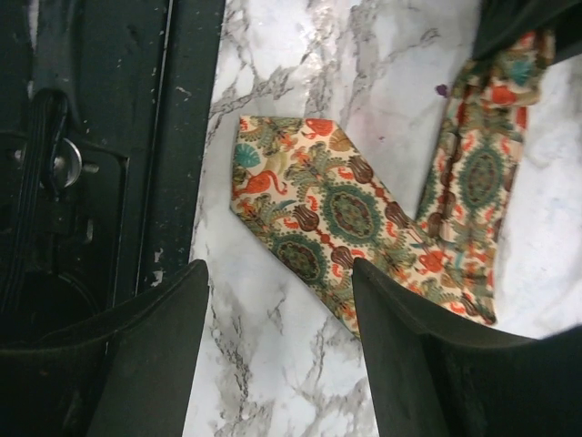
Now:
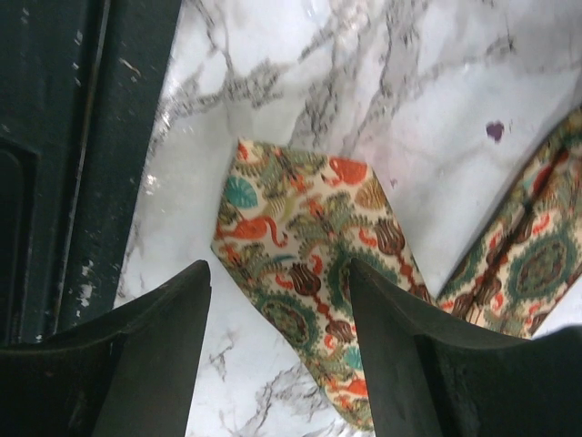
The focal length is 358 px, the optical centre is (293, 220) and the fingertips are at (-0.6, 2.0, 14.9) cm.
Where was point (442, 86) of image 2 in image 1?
[398, 66]
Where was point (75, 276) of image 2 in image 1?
[148, 265]
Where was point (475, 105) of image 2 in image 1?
[423, 75]
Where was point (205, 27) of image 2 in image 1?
[236, 52]
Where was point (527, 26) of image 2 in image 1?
[442, 19]
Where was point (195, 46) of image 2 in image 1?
[231, 65]
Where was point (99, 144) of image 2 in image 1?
[163, 151]
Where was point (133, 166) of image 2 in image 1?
[189, 163]
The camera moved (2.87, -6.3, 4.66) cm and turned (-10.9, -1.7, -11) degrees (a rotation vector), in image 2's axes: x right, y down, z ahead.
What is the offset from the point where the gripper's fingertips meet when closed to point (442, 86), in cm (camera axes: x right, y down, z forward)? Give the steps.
Same point in image 1: (398, 66)
Lens distortion: small
Without the rotation = (398, 66) rotated by (10.9, 1.7, 11) degrees = (459, 3)
Parallax in y = 3 - 86 = -83 px
Pixels from centre = 3 - 220 = -217 px
Depth = (focal length · move down - pixels from centre · move ahead) / parallax = (358 · (-6.3) - (-217) · 4.66) / (-83) = (-2255.4 - (-1011.22)) / (-83) = -1244.18 / (-83) = 15.0 cm
Right of the camera = (x - centre x) · depth / focal length = (442 - 293) · 15.0 / 358 = 6.2 cm
Down from the camera = (y - centre y) · depth / focal length = (86 - 220) · 15.0 / 358 = -5.6 cm
From the fingertips = (right, down, depth) - fingertips = (6.2, -5.6, 15.0) - (-0.6, 2.0, 14.9) = (6.8, -7.6, 0.1) cm
Between the fingers? no
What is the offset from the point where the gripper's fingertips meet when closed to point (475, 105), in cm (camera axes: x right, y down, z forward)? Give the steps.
Same point in image 1: (423, 75)
Lens distortion: small
Without the rotation = (423, 75) rotated by (10.9, 1.7, 11) degrees = (484, 19)
Parallax in y = 19 - 105 = -86 px
Pixels from centre = 19 - 220 = -201 px
Depth = (focal length · move down - pixels from centre · move ahead) / parallax = (358 · (-6.3) - (-201) · 4.66) / (-86) = (-2255.4 - (-936.66)) / (-86) = -1318.74 / (-86) = 15.3 cm
Right of the camera = (x - centre x) · depth / focal length = (475 - 293) · 15.3 / 358 = 7.8 cm
Down from the camera = (y - centre y) · depth / focal length = (105 - 220) · 15.3 / 358 = -4.9 cm
From the fingertips = (right, down, depth) - fingertips = (7.8, -4.9, 15.3) - (-0.6, 2.0, 14.9) = (8.4, -6.9, 0.4) cm
Between the fingers? no
